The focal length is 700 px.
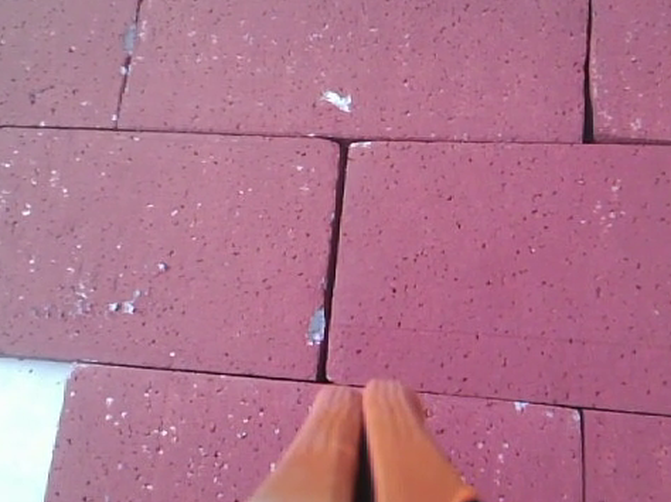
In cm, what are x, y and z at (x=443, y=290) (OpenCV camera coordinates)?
(4.9, 1.8, 31.6)

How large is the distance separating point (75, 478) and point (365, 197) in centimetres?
18.8

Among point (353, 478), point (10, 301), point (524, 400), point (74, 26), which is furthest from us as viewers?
point (74, 26)

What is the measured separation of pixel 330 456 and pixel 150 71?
1.088 ft

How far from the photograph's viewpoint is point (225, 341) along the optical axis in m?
0.333

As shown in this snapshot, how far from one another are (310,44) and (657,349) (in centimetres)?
22.4

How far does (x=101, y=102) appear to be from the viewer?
38.3 cm

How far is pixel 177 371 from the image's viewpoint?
335mm

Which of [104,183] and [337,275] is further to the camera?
[104,183]

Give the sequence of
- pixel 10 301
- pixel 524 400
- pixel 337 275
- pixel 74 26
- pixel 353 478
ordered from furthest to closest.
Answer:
pixel 74 26, pixel 10 301, pixel 337 275, pixel 524 400, pixel 353 478

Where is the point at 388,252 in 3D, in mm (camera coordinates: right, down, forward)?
(25, 1, 326)

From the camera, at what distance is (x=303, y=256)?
1.102 feet

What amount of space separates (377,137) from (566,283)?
0.377 ft

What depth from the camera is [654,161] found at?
0.309 meters

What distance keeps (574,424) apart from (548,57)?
0.566ft

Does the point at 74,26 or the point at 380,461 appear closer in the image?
the point at 380,461

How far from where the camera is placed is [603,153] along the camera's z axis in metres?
0.315

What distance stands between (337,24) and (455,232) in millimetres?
129

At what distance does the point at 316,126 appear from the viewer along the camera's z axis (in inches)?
13.89

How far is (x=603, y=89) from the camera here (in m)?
0.323

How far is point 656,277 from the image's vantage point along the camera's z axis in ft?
0.973

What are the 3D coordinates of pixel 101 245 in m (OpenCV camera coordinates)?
(-0.117, -0.003, 0.359)

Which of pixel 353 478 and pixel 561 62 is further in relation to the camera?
pixel 561 62
